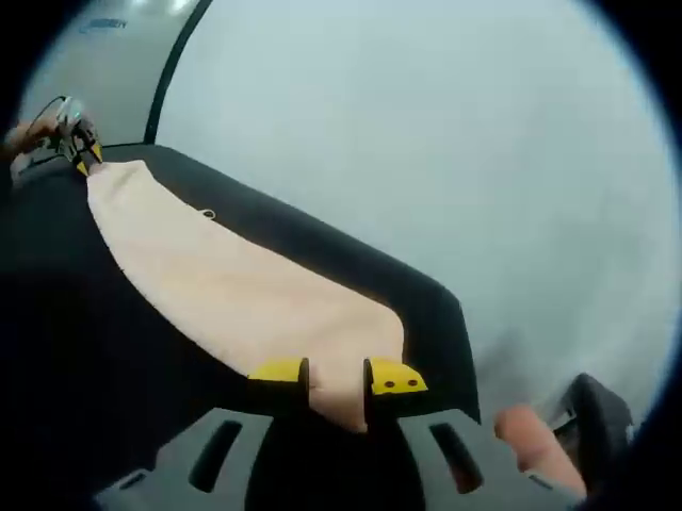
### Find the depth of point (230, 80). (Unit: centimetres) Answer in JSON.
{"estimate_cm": 46.3}

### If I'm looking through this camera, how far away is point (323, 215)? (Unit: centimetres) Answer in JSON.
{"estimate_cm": 50.5}

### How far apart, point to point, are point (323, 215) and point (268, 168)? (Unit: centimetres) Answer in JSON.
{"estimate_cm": 19.4}

